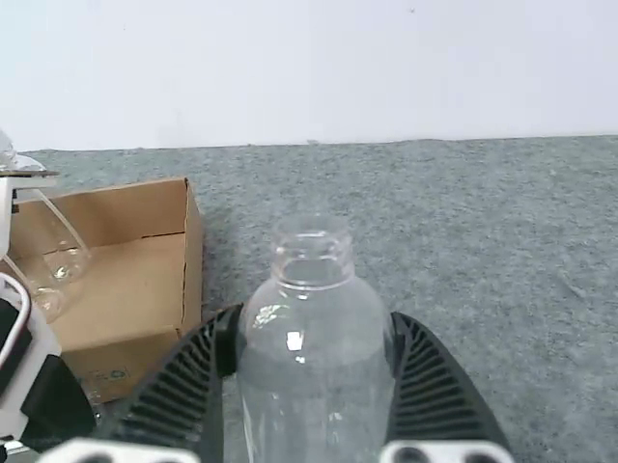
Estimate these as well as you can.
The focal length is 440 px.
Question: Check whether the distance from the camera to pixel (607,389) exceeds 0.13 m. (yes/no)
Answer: yes

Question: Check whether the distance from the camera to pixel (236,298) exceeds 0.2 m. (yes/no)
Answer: yes

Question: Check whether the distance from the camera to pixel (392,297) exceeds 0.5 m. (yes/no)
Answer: no

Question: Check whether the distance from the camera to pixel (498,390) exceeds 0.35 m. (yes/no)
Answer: no

